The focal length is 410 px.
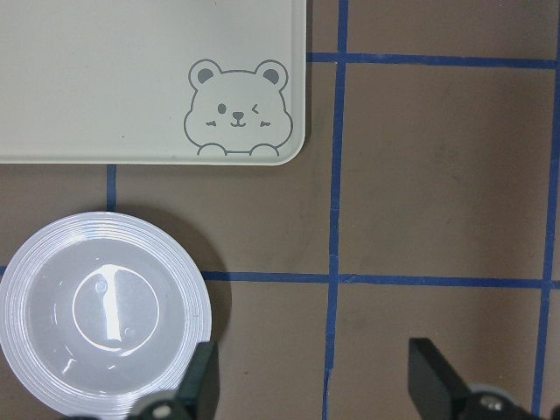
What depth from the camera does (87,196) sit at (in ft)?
1.45

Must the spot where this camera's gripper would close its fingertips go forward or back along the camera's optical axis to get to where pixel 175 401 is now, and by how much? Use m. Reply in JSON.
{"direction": "back", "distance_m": 0.047}

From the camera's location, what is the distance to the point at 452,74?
43.1 cm

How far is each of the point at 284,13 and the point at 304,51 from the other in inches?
1.72

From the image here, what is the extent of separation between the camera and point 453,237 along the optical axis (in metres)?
0.45

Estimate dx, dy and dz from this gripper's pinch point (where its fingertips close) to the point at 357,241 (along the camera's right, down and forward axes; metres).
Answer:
(0.071, -0.024, 0.285)

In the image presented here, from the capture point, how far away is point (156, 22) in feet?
1.39

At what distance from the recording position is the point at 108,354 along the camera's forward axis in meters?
0.45

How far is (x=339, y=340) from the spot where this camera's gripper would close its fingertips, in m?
0.31

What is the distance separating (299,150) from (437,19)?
0.20 meters

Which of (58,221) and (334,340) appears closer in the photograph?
(58,221)

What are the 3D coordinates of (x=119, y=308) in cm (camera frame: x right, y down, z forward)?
(-17.8, 10.8, 44.7)

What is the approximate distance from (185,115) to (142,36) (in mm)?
93

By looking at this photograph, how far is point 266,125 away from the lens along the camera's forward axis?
433 mm

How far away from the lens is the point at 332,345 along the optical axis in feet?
1.49

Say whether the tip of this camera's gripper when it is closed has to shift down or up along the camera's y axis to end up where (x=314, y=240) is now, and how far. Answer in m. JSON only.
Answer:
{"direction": "up", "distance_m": 0.025}

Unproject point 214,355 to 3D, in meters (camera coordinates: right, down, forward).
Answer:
(-0.024, 0.052, 0.145)

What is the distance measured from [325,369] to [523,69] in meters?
0.39

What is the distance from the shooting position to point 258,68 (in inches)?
16.87

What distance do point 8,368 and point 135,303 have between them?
0.17 m

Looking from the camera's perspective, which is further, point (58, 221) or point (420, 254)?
point (420, 254)

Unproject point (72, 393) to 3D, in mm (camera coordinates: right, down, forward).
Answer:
(-223, 195, 431)

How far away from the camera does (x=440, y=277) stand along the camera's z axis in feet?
1.47

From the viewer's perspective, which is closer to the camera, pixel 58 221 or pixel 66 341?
pixel 58 221

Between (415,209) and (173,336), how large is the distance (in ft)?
0.97
